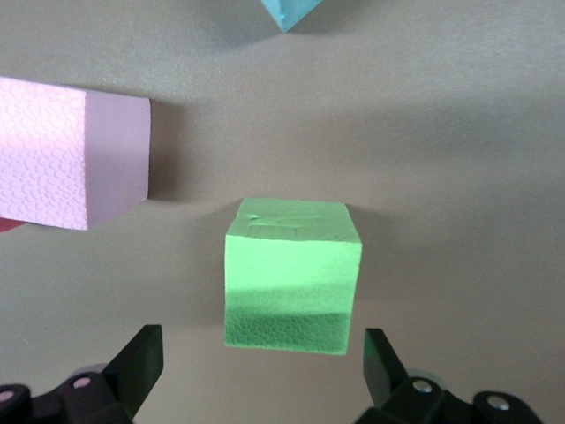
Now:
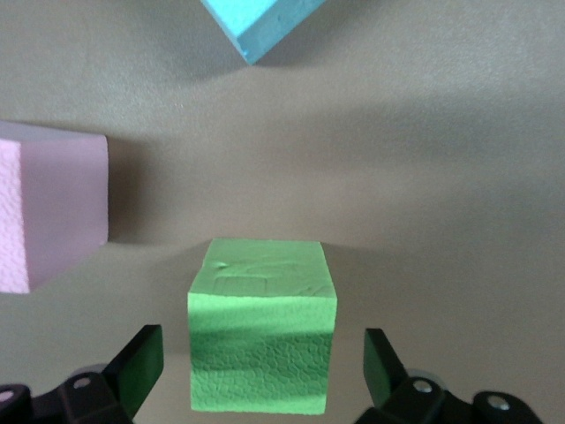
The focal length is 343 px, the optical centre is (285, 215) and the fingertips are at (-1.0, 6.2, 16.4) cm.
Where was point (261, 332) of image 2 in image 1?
[291, 274]
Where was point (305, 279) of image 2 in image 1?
[331, 229]
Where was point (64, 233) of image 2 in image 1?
[114, 182]
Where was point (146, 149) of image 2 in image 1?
[186, 112]
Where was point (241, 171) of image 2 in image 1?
[272, 134]
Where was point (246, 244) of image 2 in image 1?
[276, 202]
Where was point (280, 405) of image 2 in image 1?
[305, 344]
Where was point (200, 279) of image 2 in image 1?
[236, 225]
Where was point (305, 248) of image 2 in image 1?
[330, 207]
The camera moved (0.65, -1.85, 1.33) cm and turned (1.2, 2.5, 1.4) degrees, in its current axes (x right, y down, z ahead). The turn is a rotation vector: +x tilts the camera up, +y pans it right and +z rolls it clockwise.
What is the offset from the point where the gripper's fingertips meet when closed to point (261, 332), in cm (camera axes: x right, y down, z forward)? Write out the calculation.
Match in image 1: (291, 274)
Lens distortion: small
With the camera's turn undone = (291, 274) rotated by (-1.2, -2.5, -1.4) degrees = (278, 281)
Shift in y = 281 - 332 = -51 px
Pixels from centre = 281 - 215 = 66 px
Depth = (focal length * move down - pixels from centre * move ahead) / shift = (343 * (-1.85) - 66 * 1.33) / (-51) = (-634.55 - 87.78) / (-51) = -722.33 / (-51) = 14.2 cm
Right of the camera = (x - centre x) * depth / focal length = (261 - 285) * 14.2 / 343 = -1.0 cm
Down from the camera = (y - centre y) * depth / focal length = (332 - 215) * 14.2 / 343 = 4.8 cm
From the fingertips = (right, down, depth) - fingertips = (-1.0, 4.8, 14.2) - (-1.0, 6.2, 16.4) = (0.0, -1.4, -2.2) cm
Between the fingers? maybe
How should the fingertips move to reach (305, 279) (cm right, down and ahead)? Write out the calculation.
Match in image 1: (331, 229)
Lens distortion: small
With the camera's turn undone = (331, 229) rotated by (-1.2, -2.5, -1.4) degrees = (316, 235)
Shift in y = 235 - 279 = -44 px
Pixels from centre = 235 - 215 = 20 px
Depth = (focal length * move down - pixels from centre * move ahead) / shift = (343 * (-1.85) - 20 * 1.33) / (-44) = (-634.55 - 26.6) / (-44) = -661.15 / (-44) = 15.0 cm
Right of the camera = (x - centre x) * depth / focal length = (305 - 285) * 15.0 / 343 = 0.9 cm
Down from the camera = (y - centre y) * depth / focal length = (279 - 215) * 15.0 / 343 = 2.8 cm
From the fingertips = (right, down, depth) - fingertips = (0.9, 2.8, 15.0) - (-1.0, 6.2, 16.4) = (1.9, -3.4, -1.4) cm
Between the fingers? no
